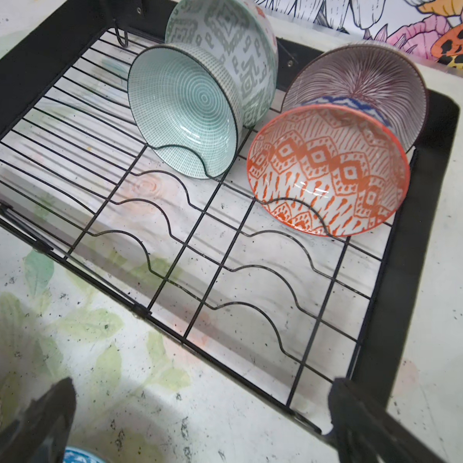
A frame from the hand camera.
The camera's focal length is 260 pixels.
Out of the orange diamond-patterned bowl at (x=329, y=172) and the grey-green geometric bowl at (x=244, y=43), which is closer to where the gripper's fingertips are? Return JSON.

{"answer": "orange diamond-patterned bowl"}

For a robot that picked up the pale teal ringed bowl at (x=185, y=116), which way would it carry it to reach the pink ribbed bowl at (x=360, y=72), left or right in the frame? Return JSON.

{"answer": "right"}

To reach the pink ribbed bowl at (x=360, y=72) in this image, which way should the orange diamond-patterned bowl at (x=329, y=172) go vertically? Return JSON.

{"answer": "up"}

